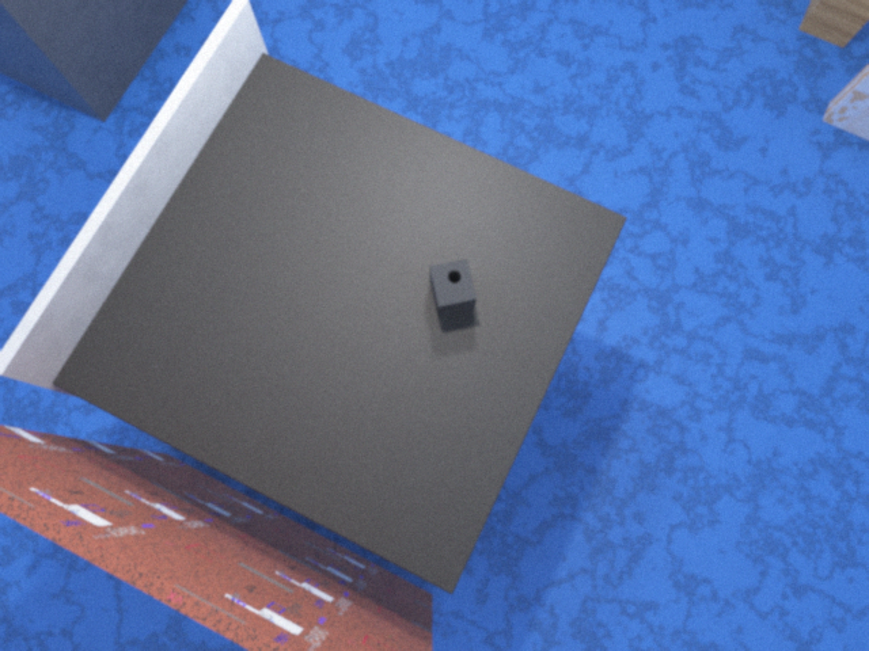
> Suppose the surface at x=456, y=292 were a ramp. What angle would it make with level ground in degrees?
Around 0 degrees
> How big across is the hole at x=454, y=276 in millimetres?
Around 21 millimetres
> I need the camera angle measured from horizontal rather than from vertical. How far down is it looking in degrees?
Around 76 degrees
